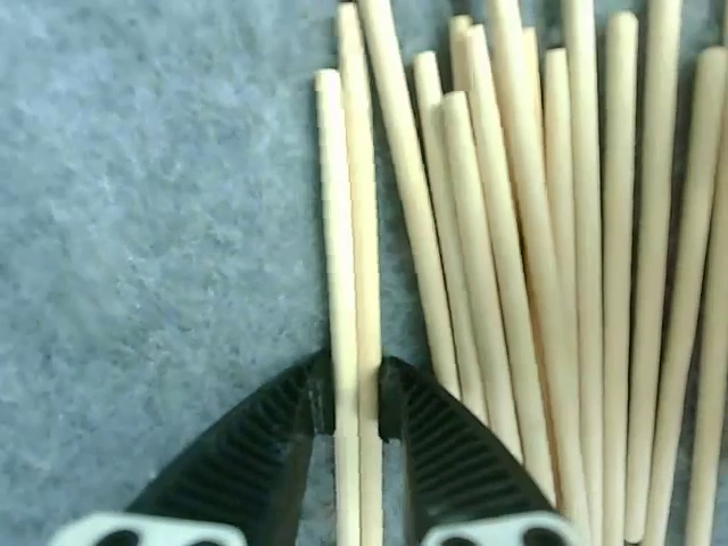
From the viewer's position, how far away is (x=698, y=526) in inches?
5.17

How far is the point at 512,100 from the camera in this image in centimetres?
10.0

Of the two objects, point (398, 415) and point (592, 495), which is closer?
point (398, 415)

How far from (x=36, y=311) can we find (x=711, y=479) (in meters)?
0.162

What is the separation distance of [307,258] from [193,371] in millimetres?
36

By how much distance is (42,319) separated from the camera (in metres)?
0.108

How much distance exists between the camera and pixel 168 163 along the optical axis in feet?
0.335

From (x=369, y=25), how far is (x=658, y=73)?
5.8cm

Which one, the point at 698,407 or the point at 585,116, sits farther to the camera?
the point at 698,407

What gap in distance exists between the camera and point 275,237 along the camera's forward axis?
0.107 m

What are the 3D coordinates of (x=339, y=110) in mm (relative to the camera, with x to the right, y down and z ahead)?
(-7, -32, 100)

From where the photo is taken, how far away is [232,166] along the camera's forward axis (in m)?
0.103

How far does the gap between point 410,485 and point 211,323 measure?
54mm

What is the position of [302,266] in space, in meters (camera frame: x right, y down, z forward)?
(-0.016, -0.001, 0.109)

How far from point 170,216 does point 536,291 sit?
0.257 feet

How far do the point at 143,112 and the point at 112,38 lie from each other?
0.55 inches

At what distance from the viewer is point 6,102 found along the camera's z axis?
97 millimetres

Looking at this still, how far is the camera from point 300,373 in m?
0.110

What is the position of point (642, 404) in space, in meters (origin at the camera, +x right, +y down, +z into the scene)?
(0.062, 0.031, 0.121)

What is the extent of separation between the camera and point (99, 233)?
10.5 cm
